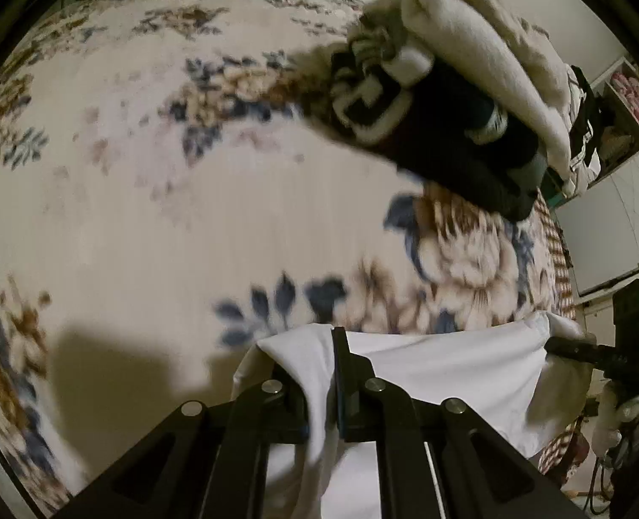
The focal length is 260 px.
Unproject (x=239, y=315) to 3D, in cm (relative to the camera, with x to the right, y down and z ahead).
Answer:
(-5.0, 3.5, 15.4)

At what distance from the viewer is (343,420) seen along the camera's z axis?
6.8 centimetres

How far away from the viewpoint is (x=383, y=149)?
23.3 cm

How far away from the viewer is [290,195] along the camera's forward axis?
195 millimetres

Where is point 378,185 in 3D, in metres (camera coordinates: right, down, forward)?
(0.055, -0.070, 0.231)

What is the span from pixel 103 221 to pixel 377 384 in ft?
0.649

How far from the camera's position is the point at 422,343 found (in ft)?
0.558

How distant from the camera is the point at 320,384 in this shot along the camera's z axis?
8.7 cm

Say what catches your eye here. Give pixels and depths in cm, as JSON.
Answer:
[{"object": "floral blanket", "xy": [147, 199], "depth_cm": 15.5}, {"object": "white garment", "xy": [435, 380], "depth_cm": 15.5}, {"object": "dark garment", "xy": [453, 148], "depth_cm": 22.2}]

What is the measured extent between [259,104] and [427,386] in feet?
0.938

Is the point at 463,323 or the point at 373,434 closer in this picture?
the point at 373,434

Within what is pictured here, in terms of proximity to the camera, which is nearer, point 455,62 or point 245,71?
point 455,62

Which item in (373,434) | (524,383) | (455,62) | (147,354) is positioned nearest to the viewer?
(373,434)

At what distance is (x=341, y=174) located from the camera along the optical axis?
221mm

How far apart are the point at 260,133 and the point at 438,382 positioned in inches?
9.77

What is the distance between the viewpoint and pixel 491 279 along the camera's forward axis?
0.247 m

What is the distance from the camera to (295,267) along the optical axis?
17.8 centimetres

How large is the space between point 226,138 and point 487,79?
0.245m
